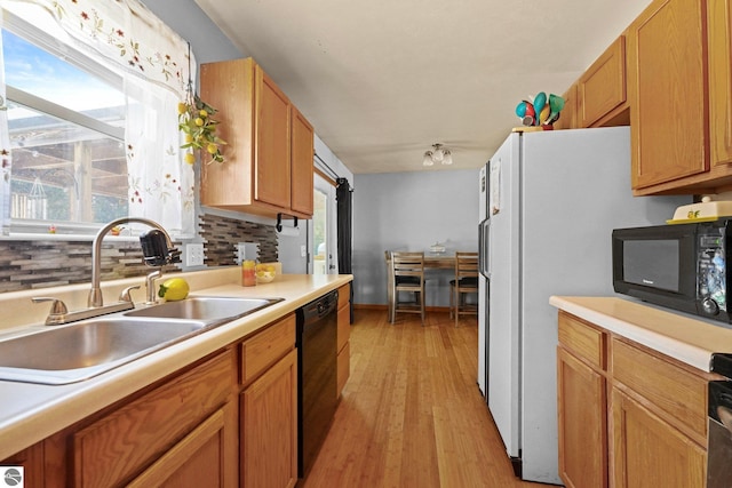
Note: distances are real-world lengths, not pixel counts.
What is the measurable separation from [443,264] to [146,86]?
3.73 m

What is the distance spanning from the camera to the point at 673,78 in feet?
3.86

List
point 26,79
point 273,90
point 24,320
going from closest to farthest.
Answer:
1. point 24,320
2. point 26,79
3. point 273,90

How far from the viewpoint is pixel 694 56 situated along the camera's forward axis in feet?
3.59

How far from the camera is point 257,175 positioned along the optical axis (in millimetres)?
1594

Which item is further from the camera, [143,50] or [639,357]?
[143,50]

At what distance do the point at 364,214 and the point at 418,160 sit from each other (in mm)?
1327

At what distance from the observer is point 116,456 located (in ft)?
1.73

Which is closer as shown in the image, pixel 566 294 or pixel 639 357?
pixel 639 357

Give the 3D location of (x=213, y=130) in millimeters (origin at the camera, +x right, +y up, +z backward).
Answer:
(-730, 542, -1522)

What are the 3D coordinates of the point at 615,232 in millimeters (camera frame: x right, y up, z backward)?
(1028, 47, -1310)

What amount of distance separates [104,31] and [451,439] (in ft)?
7.84

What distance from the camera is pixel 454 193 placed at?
201 inches

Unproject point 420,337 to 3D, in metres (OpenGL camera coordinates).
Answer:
(0.62, -1.08, -3.66)

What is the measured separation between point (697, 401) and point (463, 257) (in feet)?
11.6

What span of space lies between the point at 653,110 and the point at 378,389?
2.21 meters

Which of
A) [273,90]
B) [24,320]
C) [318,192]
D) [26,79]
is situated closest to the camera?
[24,320]

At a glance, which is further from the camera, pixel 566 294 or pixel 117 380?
pixel 566 294

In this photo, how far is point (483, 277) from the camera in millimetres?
2199

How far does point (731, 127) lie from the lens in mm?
982

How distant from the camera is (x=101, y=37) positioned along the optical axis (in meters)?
1.11

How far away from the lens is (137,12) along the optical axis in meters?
1.25

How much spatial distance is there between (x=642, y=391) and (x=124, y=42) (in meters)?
2.06
